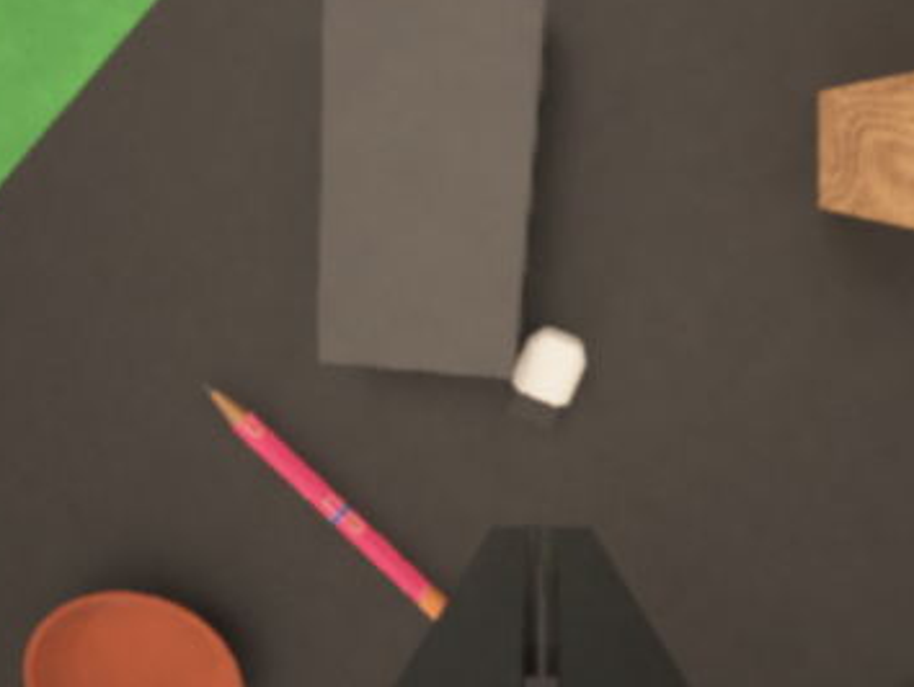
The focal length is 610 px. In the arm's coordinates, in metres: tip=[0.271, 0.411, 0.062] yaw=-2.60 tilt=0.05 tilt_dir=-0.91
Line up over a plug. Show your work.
Plug: pixel (546, 375)
Where the gripper would land: (542, 366)
Offset right in the picture ≈ 0.001 m
Offset up in the picture ≈ -0.004 m
Picture right, in the arm's axes = (cos(yaw), sin(yaw)) = (cos(-2.60), sin(-2.60)) = (-0.857, -0.516)
Picture up, in the arm's axes = (-sin(yaw), cos(yaw)) = (0.516, -0.857)
Move = offset right × picture right + offset up × picture up = 0.001 × (-0.857, -0.516) + (-0.004) × (0.516, -0.857) = (-0.003, 0.003) m
New position = tip + move = (0.271, 0.411) + (-0.003, 0.003) = (0.268, 0.414) m
Distance to move = √((-0.003)² + 0.003²) = 0.004 m
Lined up to begin with (within 0.02 m)? 0.004 < 0.02, so yes
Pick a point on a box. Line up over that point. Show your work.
Box: pixel (427, 169)
Where the gripper would land: (542, 366)
Offset right in the picture ≈ -0.037 m
Offset up in the picture ≈ 0.071 m
Picture right, in the arm's axes = (cos(yaw), sin(yaw)) = (cos(-2.60), sin(-2.60)) = (-0.857, -0.516)
Picture up, in the arm's axes = (-sin(yaw), cos(yaw)) = (0.516, -0.857)
Move = offset right × picture right + offset up × picture up = -0.037 × (-0.857, -0.516) + 0.071 × (0.516, -0.857) = (0.068, -0.042) m
New position = tip + move = (0.271, 0.411) + (0.068, -0.042) = (0.339, 0.369) m
Distance to move = √(0.068² + (-0.042)²) = 0.080 m
Lined up to begin with (within 0.02 m)? 0.080 ≥ 0.02, so no
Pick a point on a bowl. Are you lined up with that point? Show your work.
Bowl: pixel (132, 683)
Where the gripper would land: (542, 366)
Offset right in the picture ≈ -0.180 m
Offset up in the picture ≈ -0.153 m
Picture right, in the arm's axes = (cos(yaw), sin(yaw)) = (cos(-2.60), sin(-2.60)) = (-0.857, -0.516)
Picture up, in the arm's axes = (-sin(yaw), cos(yaw)) = (0.516, -0.857)
Move = offset right × picture right + offset up × picture up = -0.180 × (-0.857, -0.516) + (-0.153) × (0.516, -0.857) = (0.075, 0.224) m
New position = tip + move = (0.271, 0.411) + (0.075, 0.224) = (0.346, 0.635) m
Distance to move = √(0.075² + 0.224²) = 0.236 m
Lined up (within 0.02 m)? 0.236 ≥ 0.02, so no
